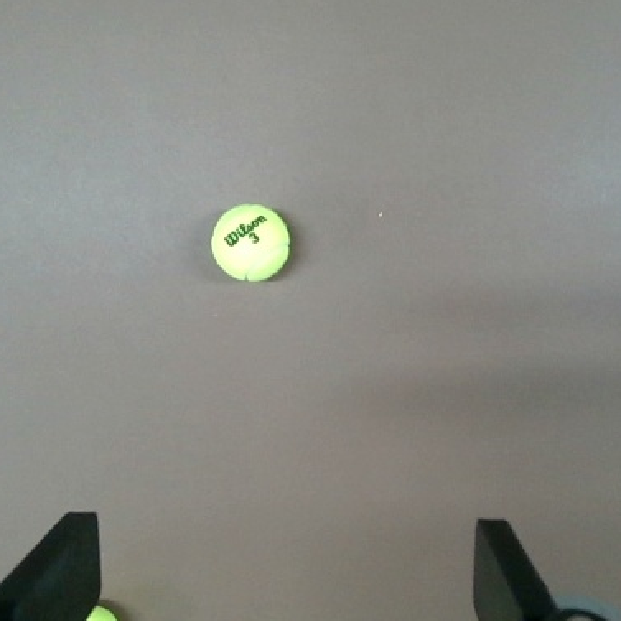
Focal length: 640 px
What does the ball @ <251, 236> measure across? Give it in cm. 6.7cm
